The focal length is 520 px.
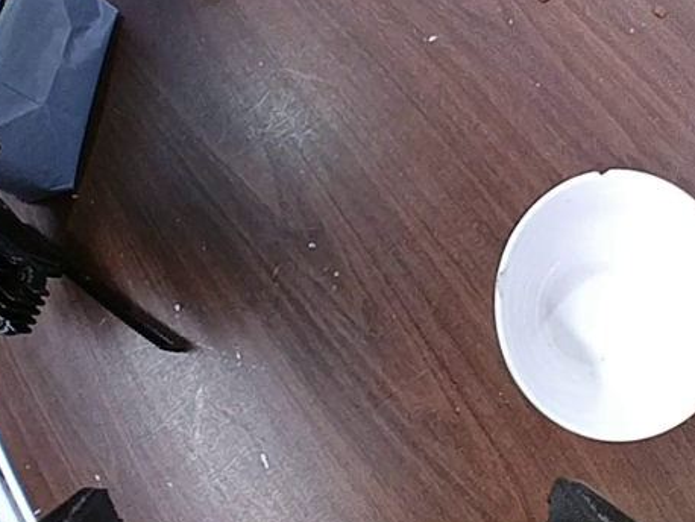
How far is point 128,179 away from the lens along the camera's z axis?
12.72 inches

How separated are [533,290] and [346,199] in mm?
117

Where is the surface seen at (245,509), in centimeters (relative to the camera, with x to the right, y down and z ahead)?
(-5.7, 14.2, 26.8)

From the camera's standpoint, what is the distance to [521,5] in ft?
0.976

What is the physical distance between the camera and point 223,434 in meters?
0.278

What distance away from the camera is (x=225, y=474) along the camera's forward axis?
0.898 ft

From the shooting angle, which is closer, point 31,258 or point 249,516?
point 31,258

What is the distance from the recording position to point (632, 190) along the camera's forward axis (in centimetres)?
20.5

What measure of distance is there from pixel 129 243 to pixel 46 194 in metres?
0.081

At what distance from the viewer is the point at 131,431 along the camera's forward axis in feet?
0.945

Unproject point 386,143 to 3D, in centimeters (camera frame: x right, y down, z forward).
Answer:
(2.3, -6.8, 29.5)

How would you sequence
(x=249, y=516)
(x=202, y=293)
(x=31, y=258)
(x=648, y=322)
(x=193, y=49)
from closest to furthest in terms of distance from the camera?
1. (x=31, y=258)
2. (x=648, y=322)
3. (x=249, y=516)
4. (x=202, y=293)
5. (x=193, y=49)

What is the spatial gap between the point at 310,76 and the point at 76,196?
0.604 ft

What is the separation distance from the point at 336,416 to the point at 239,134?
181 millimetres

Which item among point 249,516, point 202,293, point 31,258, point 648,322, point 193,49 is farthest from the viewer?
point 193,49

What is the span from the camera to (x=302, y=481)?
26.6 cm

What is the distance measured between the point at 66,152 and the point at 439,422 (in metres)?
0.299

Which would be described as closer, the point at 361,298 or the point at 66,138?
the point at 361,298

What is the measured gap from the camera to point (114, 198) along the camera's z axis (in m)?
0.322

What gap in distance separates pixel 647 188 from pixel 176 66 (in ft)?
1.007

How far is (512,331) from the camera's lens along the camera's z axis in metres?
0.211

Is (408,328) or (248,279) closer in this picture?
(408,328)

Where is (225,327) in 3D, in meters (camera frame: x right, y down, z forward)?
(-0.070, 0.038, 0.291)
